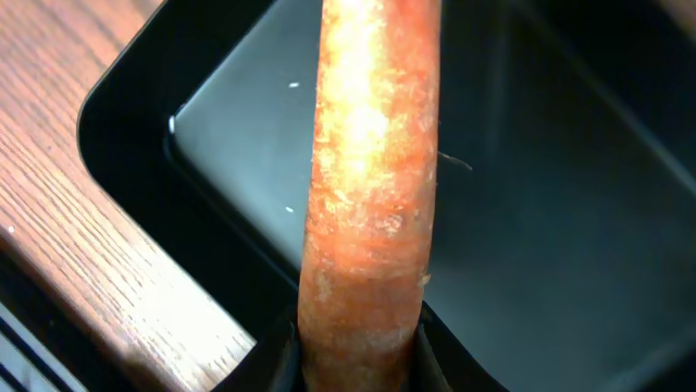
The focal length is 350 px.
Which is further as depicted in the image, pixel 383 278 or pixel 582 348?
pixel 582 348

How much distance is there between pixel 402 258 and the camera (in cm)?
7.2

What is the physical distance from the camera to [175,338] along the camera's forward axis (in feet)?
0.617

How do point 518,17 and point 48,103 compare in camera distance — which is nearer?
point 518,17

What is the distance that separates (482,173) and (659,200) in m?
0.080

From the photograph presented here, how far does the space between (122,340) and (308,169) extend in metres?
0.140

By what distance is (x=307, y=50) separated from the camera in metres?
0.163

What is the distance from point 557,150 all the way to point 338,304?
0.137 metres

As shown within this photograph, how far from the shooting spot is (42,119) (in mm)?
179

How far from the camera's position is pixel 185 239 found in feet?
0.500

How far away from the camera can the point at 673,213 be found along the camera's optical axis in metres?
0.158

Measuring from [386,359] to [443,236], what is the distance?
10.4 centimetres

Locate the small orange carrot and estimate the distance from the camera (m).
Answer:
[370, 196], 0.069 m

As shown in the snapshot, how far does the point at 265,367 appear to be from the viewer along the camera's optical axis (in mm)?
61

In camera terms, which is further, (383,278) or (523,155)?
(523,155)

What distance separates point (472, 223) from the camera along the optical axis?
0.547ft

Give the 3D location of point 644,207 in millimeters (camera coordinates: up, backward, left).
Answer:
(-5, -159, -133)

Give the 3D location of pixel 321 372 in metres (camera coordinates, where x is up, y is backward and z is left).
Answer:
(-0.037, -0.074, 0.006)
